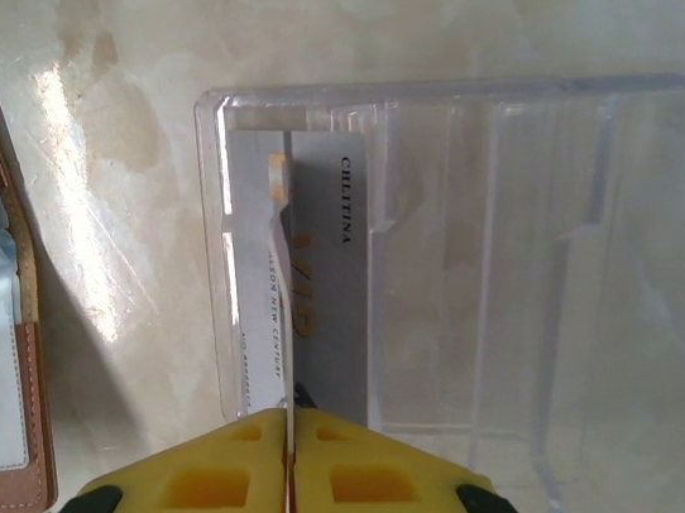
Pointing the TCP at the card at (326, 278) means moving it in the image up.
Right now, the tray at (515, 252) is 3.4 inches from the gripper tips.
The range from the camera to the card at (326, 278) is 4.4 inches.
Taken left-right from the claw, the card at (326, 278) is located 0.3 inches right.
